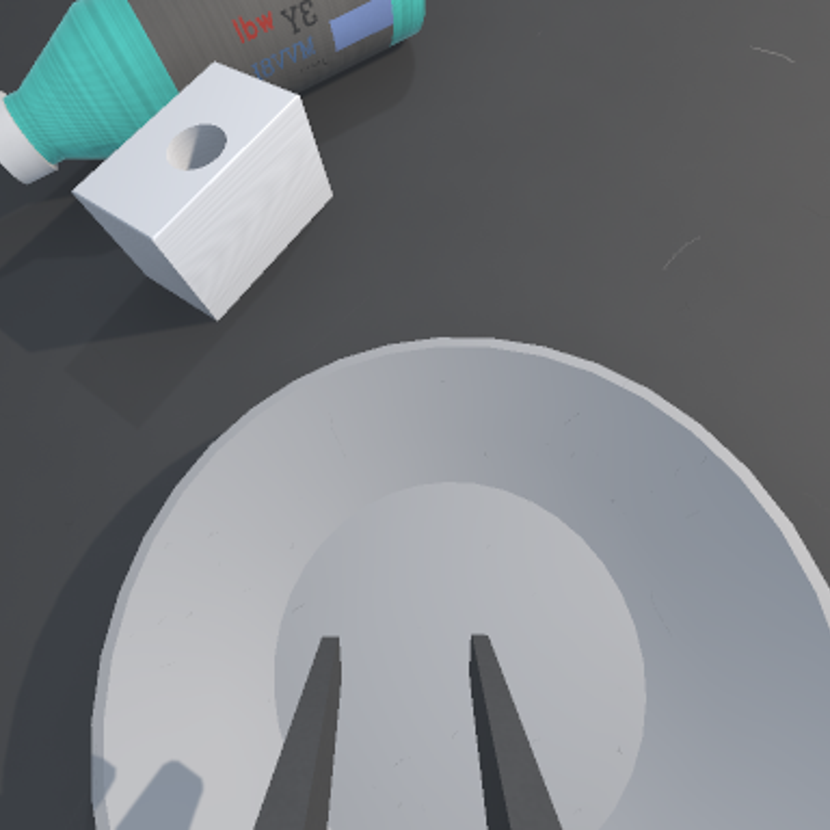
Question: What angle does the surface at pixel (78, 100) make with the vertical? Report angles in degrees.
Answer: around 30°

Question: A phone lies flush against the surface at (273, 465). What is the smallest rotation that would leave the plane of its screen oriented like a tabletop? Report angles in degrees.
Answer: around 35°

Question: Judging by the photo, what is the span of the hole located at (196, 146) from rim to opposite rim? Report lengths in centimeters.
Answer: around 2.0cm

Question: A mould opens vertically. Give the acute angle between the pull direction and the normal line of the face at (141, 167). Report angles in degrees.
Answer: around 0°

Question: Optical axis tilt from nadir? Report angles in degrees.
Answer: around 25°

